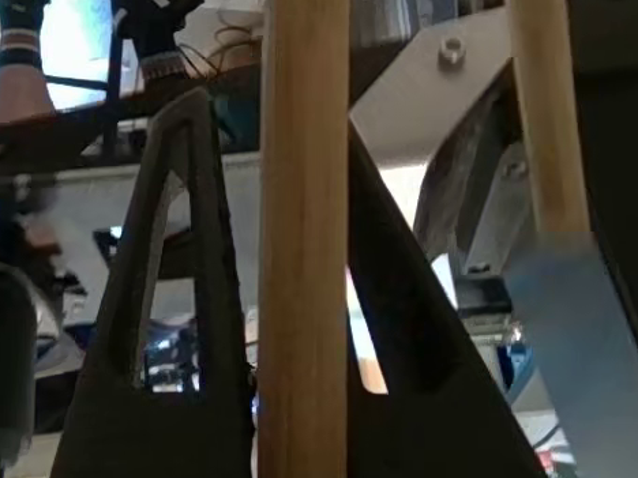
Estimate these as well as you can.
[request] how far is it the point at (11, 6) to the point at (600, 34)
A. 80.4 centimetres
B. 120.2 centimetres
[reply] B. 120.2 centimetres
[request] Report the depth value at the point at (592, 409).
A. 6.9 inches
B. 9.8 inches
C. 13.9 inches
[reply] C. 13.9 inches
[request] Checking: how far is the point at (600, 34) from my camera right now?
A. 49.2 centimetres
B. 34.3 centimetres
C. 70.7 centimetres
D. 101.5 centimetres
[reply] B. 34.3 centimetres
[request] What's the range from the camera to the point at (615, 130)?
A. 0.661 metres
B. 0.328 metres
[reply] B. 0.328 metres
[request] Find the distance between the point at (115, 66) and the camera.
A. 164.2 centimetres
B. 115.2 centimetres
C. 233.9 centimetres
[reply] A. 164.2 centimetres
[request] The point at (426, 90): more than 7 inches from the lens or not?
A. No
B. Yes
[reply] B. Yes
